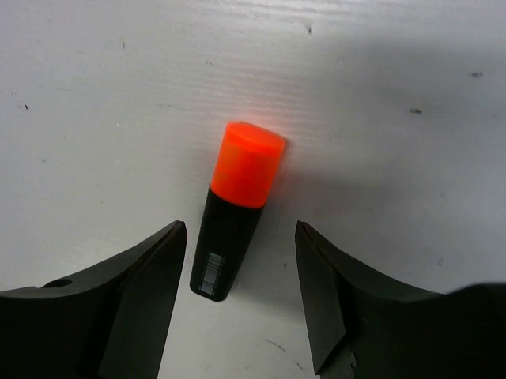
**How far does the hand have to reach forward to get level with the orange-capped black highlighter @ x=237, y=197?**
0.5 cm

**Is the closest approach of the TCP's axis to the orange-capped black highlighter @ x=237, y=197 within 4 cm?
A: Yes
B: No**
A

